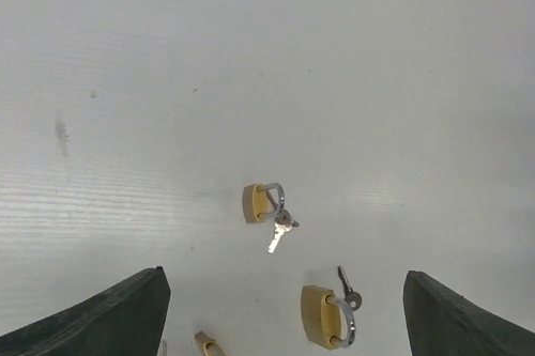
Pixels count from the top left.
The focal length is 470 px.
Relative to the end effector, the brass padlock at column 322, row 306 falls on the right.
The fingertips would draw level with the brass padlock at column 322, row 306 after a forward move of 10.1 centimeters.
